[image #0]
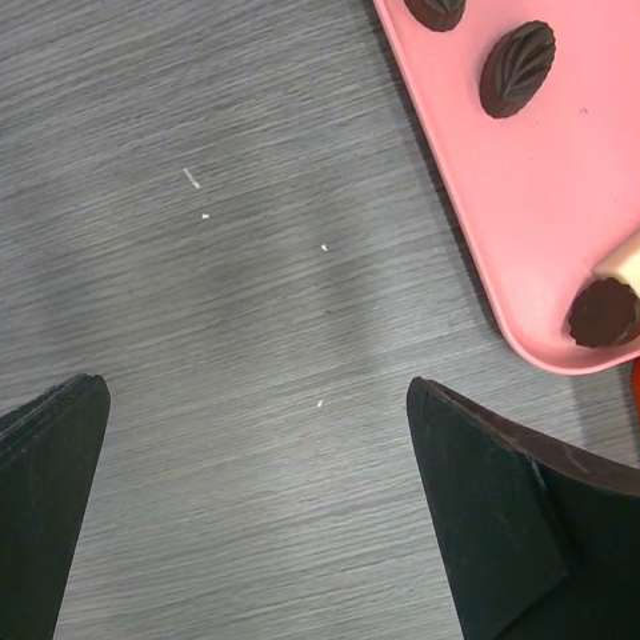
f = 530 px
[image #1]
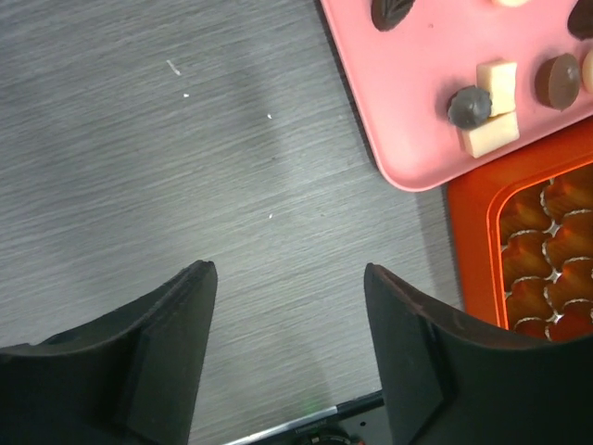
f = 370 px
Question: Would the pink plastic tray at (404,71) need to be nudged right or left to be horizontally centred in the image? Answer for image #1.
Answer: left

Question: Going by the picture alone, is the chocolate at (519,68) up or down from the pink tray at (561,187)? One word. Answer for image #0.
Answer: up

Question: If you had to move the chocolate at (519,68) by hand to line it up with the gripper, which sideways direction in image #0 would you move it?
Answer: left

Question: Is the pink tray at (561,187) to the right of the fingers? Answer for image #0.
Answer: yes

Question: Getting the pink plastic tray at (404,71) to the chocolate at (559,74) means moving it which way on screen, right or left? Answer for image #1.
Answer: right

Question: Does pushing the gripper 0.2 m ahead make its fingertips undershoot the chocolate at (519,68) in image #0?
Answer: no

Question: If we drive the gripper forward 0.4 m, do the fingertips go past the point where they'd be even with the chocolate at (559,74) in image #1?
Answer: yes

